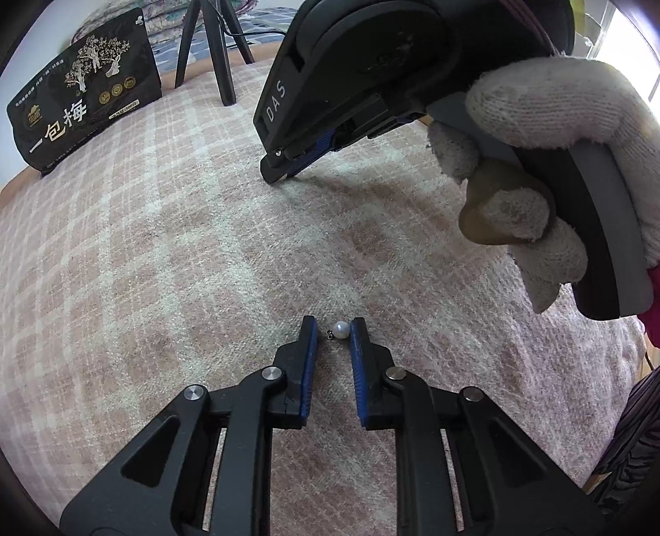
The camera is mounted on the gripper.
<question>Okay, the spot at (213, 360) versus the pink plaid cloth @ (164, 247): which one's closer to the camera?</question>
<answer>The spot at (213, 360)</answer>
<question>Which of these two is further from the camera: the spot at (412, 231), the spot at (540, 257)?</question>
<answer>The spot at (412, 231)</answer>
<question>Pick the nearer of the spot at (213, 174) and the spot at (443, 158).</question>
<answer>The spot at (443, 158)</answer>
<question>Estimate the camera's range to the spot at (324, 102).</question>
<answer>7.5cm</answer>
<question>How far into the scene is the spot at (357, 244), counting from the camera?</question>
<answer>14.4cm</answer>
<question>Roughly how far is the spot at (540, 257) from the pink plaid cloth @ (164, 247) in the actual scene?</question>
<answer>18.8cm</answer>
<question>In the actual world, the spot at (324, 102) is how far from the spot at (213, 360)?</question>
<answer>12.2cm</answer>
